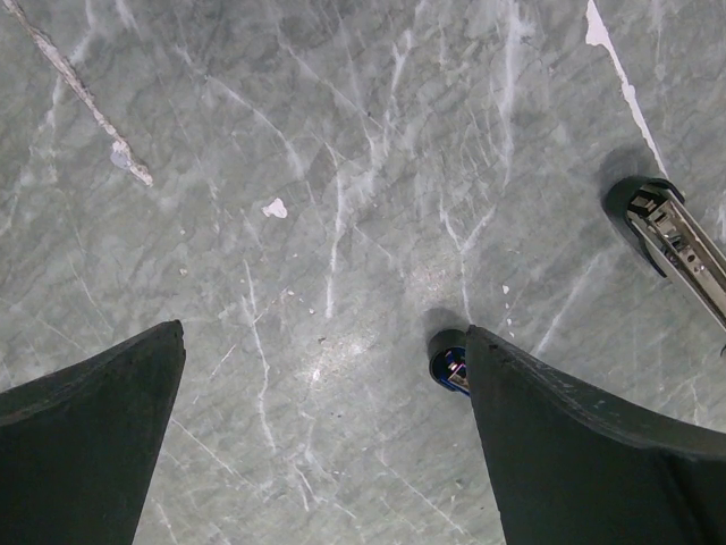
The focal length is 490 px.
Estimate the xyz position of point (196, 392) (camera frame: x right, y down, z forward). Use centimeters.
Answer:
(-10.3, 7.4, 29.7)

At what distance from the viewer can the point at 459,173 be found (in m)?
0.26

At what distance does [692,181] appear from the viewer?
266 mm

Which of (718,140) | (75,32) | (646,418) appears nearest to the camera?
(646,418)

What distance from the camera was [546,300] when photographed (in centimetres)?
28.7

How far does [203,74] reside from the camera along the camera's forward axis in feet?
0.76

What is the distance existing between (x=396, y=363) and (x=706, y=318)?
0.608 feet

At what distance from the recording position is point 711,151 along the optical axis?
260 millimetres

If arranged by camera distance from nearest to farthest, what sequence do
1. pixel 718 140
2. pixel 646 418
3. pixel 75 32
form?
pixel 646 418, pixel 75 32, pixel 718 140

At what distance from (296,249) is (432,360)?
0.10m

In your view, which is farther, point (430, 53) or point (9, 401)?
point (430, 53)

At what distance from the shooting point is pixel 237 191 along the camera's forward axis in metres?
0.25

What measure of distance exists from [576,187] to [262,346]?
0.20 m

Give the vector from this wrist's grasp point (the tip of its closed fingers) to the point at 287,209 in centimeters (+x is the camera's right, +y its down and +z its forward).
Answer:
(-2.8, -5.2, 11.0)

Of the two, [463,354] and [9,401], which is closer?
[9,401]

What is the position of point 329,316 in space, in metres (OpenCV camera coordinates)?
(-0.020, 0.025, 0.283)

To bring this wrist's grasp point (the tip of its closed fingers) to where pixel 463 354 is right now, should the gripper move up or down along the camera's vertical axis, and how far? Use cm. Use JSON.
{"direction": "down", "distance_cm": 2.6}

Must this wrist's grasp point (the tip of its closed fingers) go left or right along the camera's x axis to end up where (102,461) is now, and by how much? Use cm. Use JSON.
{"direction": "left", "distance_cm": 4.1}

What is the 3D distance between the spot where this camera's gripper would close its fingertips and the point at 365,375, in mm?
157

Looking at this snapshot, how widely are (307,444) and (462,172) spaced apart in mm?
195

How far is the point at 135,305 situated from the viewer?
10.78 inches

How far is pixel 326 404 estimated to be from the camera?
0.30 m

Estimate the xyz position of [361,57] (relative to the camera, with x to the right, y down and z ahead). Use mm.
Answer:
(-1, -103, 234)

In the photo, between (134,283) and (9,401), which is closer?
(9,401)

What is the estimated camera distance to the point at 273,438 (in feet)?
1.03

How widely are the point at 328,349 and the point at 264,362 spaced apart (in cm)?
3.9

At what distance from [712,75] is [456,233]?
0.475 feet
